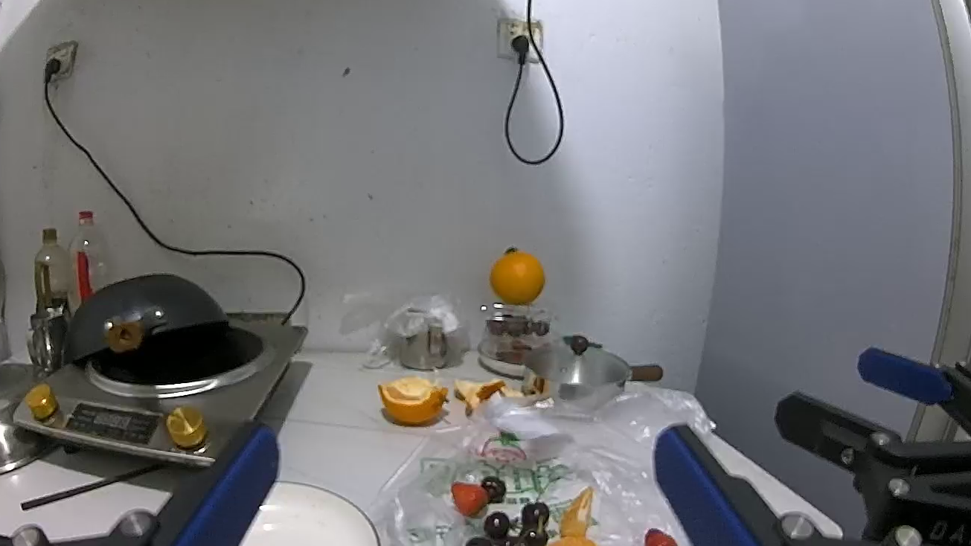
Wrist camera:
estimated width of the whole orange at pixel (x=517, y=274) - 9 cm
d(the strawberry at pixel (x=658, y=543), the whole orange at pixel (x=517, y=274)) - 50 cm
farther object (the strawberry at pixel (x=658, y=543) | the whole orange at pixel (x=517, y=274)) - the whole orange
